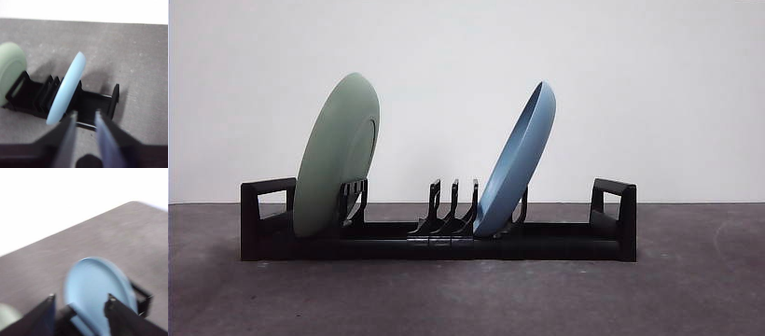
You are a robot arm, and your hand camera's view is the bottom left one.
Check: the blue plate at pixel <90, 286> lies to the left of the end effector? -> nope
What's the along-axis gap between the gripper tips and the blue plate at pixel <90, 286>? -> 29.6 centimetres
